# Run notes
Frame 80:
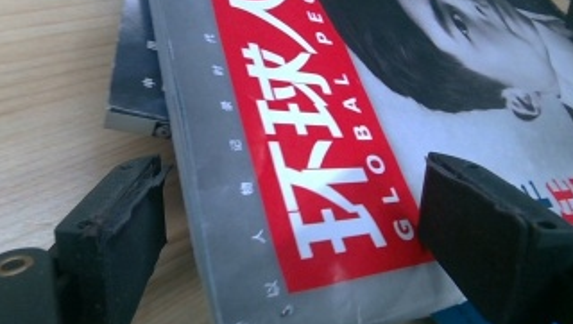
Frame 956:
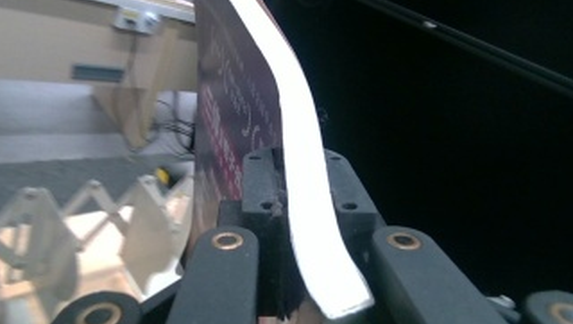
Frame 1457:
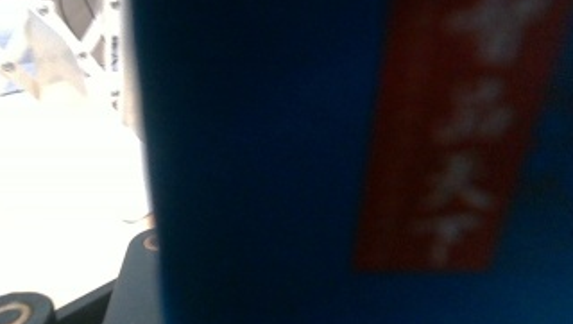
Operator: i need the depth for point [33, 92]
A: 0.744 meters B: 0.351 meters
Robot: B: 0.351 meters
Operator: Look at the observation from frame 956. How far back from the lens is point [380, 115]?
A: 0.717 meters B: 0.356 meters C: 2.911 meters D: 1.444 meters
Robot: D: 1.444 meters
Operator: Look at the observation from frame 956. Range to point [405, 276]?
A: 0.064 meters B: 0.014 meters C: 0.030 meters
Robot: A: 0.064 meters
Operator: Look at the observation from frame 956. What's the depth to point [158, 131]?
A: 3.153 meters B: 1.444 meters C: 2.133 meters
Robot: C: 2.133 meters
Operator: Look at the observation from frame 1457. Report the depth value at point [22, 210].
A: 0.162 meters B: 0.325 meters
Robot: B: 0.325 meters
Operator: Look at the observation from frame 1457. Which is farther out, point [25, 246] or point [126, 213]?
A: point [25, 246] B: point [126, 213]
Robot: B: point [126, 213]
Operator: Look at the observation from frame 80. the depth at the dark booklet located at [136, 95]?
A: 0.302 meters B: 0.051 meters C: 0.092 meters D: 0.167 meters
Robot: C: 0.092 meters
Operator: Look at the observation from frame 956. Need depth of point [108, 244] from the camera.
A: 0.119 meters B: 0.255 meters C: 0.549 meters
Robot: C: 0.549 meters
